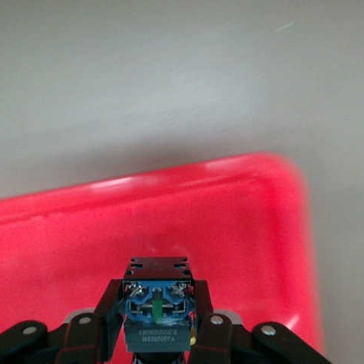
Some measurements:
The point at (x=41, y=245) is more remote from the camera than the button @ (x=156, y=306) by 10.2 centimeters.
Measured in 3D, the distance from the point at (x=123, y=146) to the point at (x=198, y=277) is 12.5 centimeters.
From the lens, the point at (x=198, y=277) is about 24.9 centimeters away.
The point at (x=41, y=303) appears at a camera distance of 24.4 centimeters.
Seen from the camera, the point at (x=20, y=114) lies at a depth of 22.2 centimeters.
